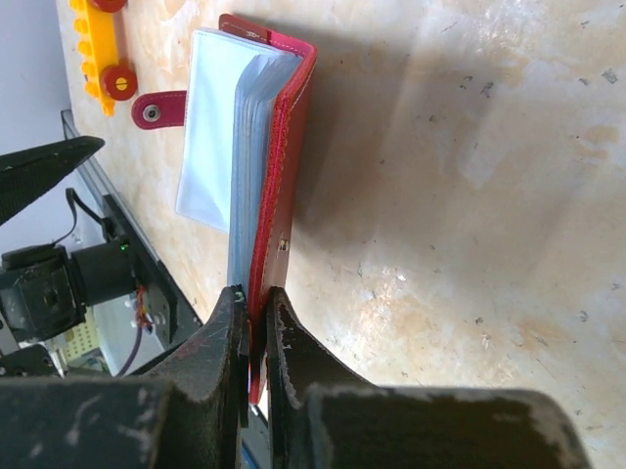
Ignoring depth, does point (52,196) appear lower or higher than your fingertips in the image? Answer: Higher.
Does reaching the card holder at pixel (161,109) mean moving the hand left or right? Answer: Left.
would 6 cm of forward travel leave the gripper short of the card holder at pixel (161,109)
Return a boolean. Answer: True
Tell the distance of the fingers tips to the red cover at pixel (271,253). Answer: 3.1 cm.
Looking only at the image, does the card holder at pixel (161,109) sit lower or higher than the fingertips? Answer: Higher.
